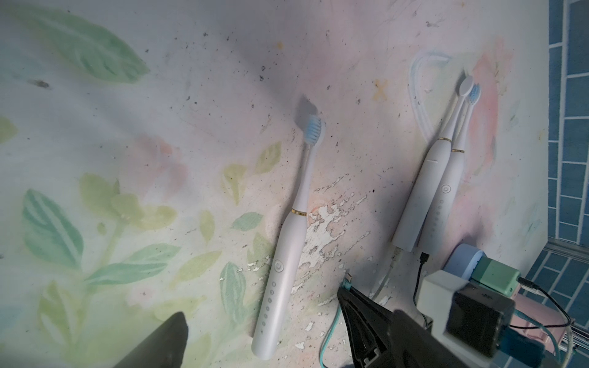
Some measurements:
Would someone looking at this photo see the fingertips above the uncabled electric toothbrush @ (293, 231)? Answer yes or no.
No.
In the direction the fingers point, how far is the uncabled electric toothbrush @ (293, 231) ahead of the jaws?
8.5 cm ahead.
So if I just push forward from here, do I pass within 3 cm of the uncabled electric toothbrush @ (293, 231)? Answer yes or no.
Yes.
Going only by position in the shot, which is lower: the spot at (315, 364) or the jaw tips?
The spot at (315, 364) is lower in the shot.
